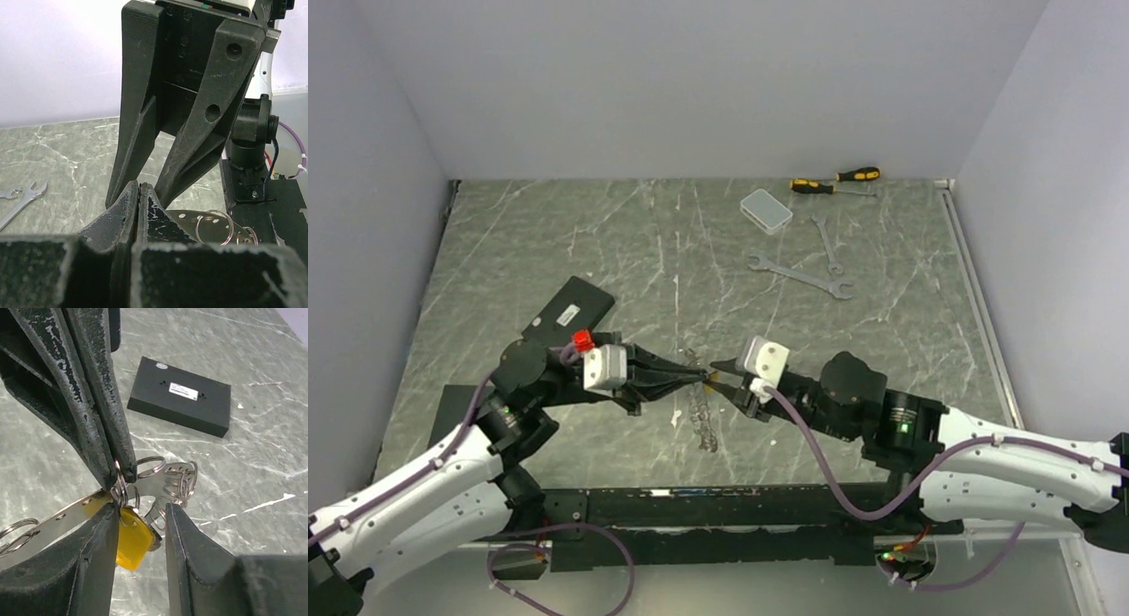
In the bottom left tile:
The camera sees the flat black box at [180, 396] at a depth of 54.0 centimeters.
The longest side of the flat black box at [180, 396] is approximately 15.7 centimeters.
